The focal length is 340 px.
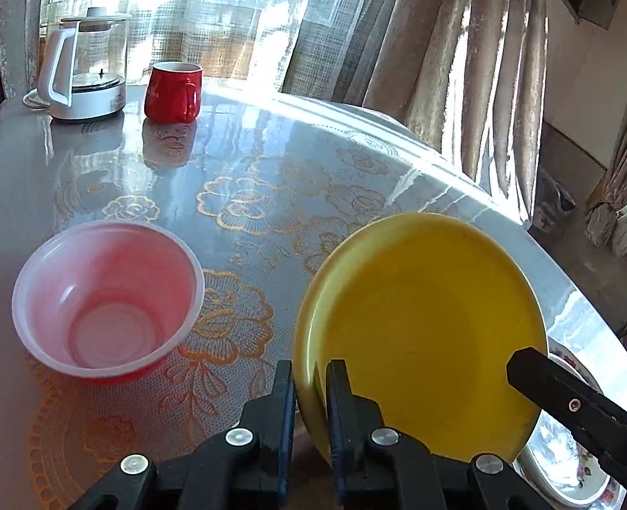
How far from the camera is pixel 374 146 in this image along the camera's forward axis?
638 mm

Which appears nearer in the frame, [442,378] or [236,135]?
[442,378]

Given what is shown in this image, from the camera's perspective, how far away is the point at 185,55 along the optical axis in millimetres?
821

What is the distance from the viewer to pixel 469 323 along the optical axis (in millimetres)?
153

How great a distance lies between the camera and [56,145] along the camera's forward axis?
13.39 inches

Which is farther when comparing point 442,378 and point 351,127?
point 351,127

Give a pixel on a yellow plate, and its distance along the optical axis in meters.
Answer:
[422, 331], 0.154 meters

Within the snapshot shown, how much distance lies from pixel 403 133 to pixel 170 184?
64.1 cm

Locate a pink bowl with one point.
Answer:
(109,295)

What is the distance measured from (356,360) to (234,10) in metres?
1.01

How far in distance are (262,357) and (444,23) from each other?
1075mm

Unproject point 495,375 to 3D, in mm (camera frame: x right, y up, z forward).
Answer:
(88, -56, 140)

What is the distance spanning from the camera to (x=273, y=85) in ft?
3.24

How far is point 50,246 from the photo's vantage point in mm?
165

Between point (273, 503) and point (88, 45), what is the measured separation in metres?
0.54

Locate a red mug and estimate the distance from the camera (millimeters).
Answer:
[173,91], 417 millimeters

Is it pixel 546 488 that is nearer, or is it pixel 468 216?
pixel 546 488

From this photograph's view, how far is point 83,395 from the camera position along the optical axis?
15.6 centimetres

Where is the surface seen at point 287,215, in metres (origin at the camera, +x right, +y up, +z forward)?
(-0.027, 0.042, 0.358)

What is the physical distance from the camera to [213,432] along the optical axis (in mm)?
170

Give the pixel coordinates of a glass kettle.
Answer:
[87,65]
